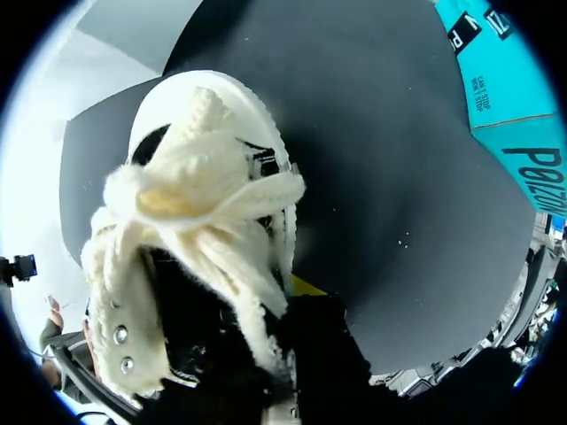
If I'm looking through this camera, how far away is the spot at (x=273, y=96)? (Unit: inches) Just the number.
5.3
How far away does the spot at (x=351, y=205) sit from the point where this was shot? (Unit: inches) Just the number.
5.7
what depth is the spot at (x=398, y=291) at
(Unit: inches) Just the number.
6.1
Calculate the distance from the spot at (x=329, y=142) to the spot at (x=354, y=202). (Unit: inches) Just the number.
2.0
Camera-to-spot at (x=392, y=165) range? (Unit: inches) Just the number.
5.3
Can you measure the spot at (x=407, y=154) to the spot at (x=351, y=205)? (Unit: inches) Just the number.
2.8
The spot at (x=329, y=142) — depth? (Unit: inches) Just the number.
5.4
